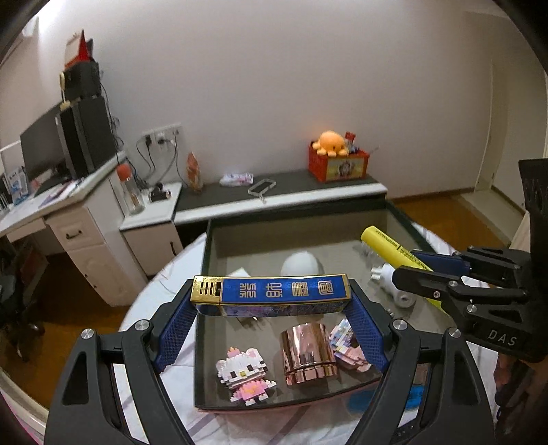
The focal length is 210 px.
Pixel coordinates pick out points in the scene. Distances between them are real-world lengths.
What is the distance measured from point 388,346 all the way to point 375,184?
1.23 m

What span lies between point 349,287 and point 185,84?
117.8 cm

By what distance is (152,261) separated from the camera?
1000 mm

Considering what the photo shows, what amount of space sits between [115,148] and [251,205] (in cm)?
84.6

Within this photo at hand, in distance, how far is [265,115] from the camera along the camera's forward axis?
105.8cm

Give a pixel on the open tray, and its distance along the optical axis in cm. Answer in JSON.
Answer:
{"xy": [207, 270], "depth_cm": 22.0}

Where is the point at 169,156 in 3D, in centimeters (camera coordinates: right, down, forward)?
(-56.4, -39.1, 105.9)

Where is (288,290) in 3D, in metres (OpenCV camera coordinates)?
(0.009, 0.029, 0.092)

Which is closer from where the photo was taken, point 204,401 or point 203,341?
point 204,401

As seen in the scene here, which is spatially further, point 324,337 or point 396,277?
point 324,337

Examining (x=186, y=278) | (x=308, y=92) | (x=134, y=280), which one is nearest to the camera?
(x=186, y=278)

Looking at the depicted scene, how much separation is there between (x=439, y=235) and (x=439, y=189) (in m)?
0.79

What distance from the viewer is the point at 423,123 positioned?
1234mm

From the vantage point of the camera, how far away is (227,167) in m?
1.19

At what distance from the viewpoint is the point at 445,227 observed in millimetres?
1344

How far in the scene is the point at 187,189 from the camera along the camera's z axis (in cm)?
116.2

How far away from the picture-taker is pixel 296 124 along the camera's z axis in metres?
1.12

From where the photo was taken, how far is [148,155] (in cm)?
101.9
